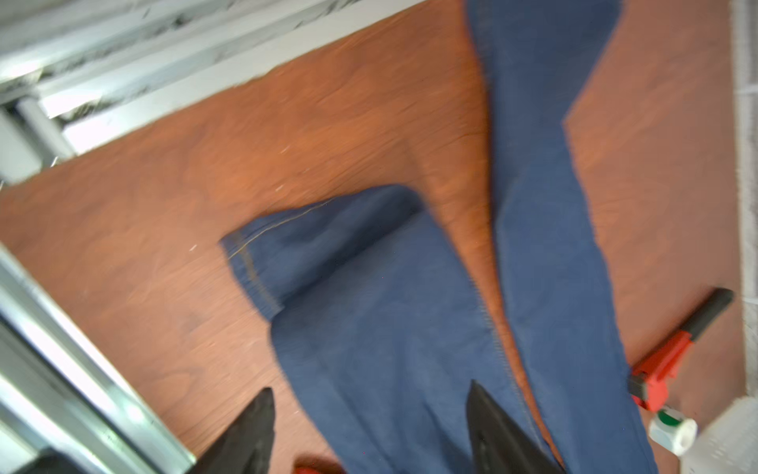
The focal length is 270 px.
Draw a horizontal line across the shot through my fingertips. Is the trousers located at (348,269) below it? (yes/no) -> no
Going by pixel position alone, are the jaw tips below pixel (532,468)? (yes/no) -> no
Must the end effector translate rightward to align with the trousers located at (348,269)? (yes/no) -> no
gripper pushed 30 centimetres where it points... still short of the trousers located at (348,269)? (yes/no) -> no
